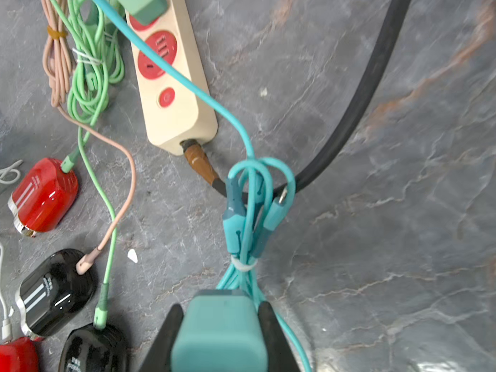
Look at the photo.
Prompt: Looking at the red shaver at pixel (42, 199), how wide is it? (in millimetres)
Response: 51 millimetres.

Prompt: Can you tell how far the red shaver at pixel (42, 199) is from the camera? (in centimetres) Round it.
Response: 23 centimetres.

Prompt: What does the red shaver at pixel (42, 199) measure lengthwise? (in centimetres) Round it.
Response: 7 centimetres.

